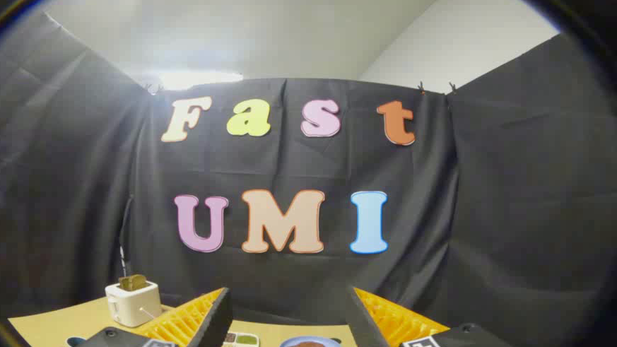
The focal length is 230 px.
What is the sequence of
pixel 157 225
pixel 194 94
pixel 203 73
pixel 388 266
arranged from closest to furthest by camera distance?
pixel 388 266 → pixel 157 225 → pixel 194 94 → pixel 203 73

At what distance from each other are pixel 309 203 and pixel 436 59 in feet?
4.593

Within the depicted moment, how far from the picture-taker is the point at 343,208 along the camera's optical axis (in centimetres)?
97.8

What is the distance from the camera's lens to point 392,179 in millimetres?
998

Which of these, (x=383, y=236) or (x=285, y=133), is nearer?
(x=383, y=236)

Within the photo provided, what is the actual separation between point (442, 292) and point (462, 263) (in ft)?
0.611

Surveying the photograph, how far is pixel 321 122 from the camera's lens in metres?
1.122

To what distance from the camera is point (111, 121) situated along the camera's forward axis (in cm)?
95.8

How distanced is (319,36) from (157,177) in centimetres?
175.3

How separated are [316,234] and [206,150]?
2.426 ft

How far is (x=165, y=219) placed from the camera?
1038mm

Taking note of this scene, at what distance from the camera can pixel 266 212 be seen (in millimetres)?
991

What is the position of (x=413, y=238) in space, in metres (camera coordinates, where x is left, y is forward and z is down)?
(-0.450, 0.872, 0.300)

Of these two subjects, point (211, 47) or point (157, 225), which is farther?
point (211, 47)

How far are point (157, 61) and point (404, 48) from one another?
6.467 feet

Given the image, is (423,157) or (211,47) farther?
(211,47)

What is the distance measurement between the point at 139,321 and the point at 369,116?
1436 mm

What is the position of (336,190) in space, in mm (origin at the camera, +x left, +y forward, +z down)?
(-121, 1006, 83)

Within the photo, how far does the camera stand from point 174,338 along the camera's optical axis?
0.063 meters

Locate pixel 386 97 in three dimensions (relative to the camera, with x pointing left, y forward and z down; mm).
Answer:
(-417, 1142, -479)

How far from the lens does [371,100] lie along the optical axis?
1.133 meters

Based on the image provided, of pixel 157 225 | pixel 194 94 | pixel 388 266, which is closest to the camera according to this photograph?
pixel 388 266

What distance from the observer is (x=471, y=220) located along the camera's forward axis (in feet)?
2.637
